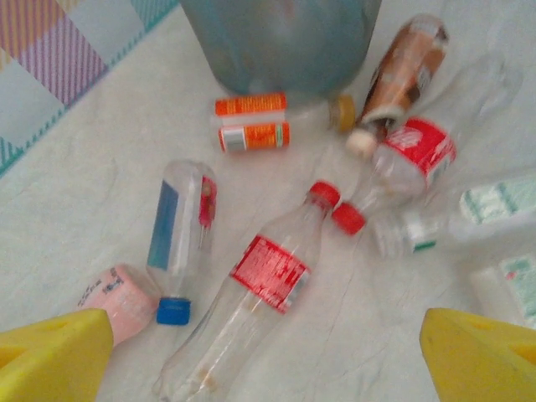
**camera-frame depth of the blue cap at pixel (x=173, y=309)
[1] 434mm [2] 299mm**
2

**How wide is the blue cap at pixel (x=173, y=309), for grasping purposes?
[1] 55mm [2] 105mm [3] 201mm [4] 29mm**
4

